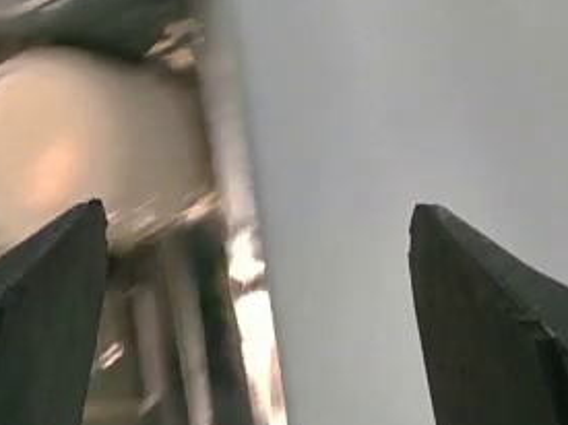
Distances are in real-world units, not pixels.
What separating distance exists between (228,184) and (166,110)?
4.7 cm

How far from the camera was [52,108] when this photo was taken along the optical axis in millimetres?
330

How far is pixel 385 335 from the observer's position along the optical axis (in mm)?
386

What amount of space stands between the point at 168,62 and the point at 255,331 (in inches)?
5.53

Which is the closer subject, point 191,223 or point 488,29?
point 488,29

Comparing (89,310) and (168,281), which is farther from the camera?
(168,281)

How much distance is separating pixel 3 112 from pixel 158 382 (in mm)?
159

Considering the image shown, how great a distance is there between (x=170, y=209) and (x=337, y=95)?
3.80 inches

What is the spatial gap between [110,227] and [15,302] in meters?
0.248

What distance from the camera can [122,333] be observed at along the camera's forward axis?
41.9 centimetres

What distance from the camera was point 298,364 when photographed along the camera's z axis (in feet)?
1.304

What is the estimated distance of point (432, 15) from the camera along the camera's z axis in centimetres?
37.5

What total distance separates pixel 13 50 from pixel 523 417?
0.311m

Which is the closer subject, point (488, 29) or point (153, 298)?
point (488, 29)

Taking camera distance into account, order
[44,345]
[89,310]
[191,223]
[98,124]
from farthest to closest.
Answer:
[191,223] > [98,124] > [89,310] > [44,345]

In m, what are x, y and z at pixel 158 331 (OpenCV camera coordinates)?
(-0.064, 0.059, 0.414)

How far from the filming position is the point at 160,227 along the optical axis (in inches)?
15.68

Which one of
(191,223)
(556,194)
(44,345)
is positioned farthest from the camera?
(191,223)

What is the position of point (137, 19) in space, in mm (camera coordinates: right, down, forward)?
(-68, -89, 366)

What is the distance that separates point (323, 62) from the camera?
38.8 centimetres

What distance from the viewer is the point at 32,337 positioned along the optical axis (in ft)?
0.338

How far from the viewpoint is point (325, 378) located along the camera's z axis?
0.394 m

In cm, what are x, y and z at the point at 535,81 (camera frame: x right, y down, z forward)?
(11.4, -6.0, 36.5)
